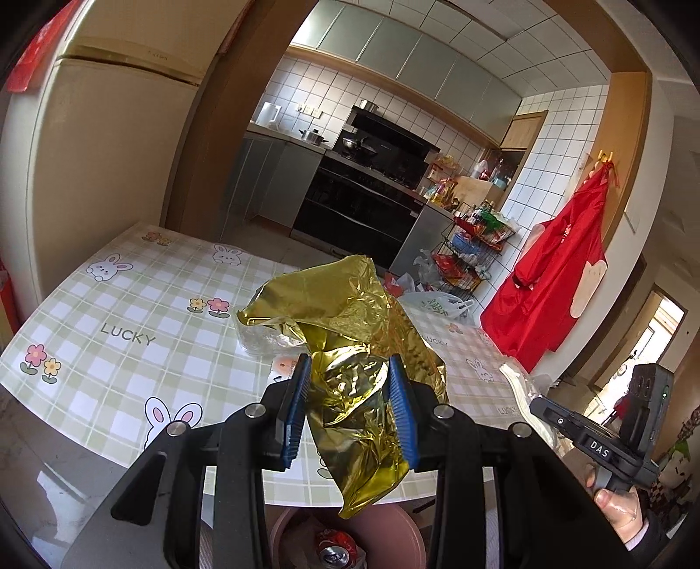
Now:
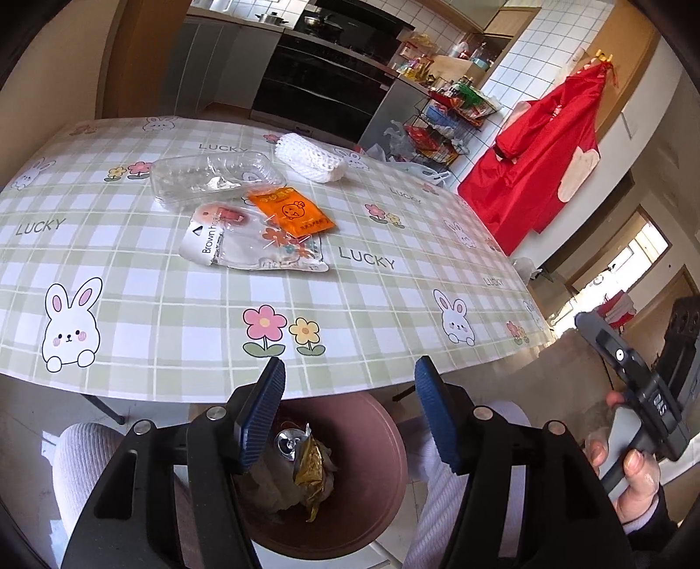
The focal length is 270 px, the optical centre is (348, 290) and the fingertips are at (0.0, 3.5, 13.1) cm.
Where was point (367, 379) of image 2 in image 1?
[402, 494]
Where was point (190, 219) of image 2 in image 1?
[270, 368]
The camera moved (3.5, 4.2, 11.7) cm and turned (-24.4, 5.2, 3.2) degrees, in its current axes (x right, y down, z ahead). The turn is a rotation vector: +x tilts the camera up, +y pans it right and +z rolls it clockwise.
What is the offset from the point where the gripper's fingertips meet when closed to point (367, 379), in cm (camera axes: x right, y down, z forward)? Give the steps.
In image 1: (402, 494)
Lens distortion: too large to triangulate
Depth by eye ≈ 25.4 cm
Right of the camera ≈ 1.9 cm
Down from the camera ≈ 8.7 cm
Offset = (right, down, depth) − fingertips = (1.9, 8.7, 25.4) − (0.0, 3.5, 13.1) = (1.9, 5.2, 12.3) cm
Between the fingers? no
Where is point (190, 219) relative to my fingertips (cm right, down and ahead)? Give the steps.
In image 1: (270, 368)
Lens distortion: too large to triangulate
Depth by eye ≈ 27.1 cm
Right of the camera ≈ -18.7 cm
Down from the camera ≈ -8.4 cm
Offset = (right, down, depth) − fingertips = (-18.7, -8.4, 27.1) − (0.0, 3.5, 13.1) = (-18.7, -11.9, 14.0) cm
Between the fingers? no
